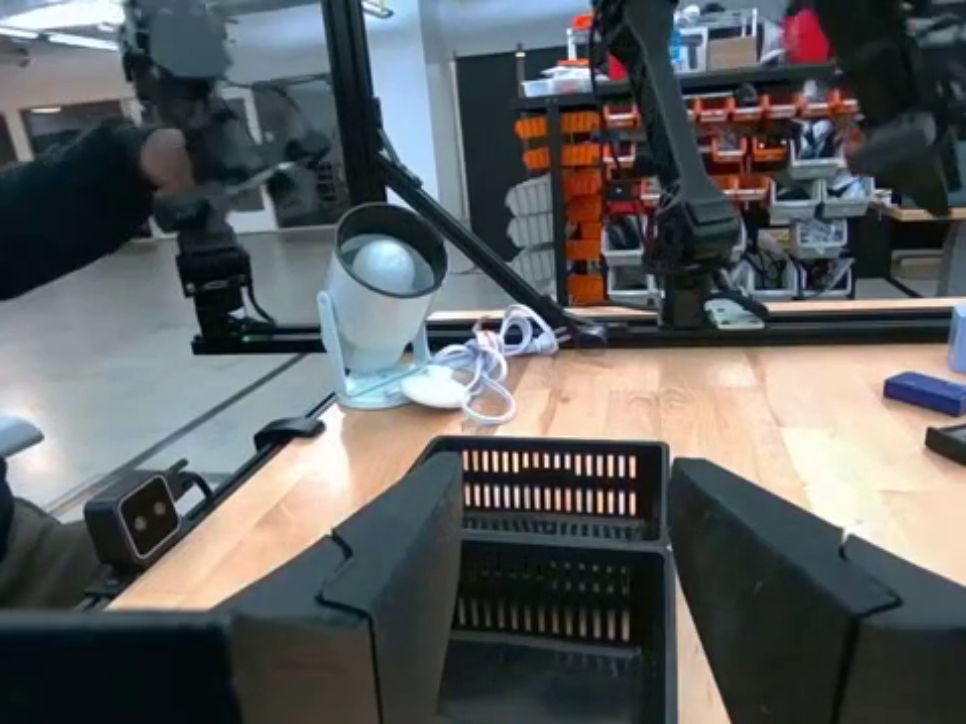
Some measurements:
- the black tray near <561, 648> from gripper fingertips: 24.6 cm.
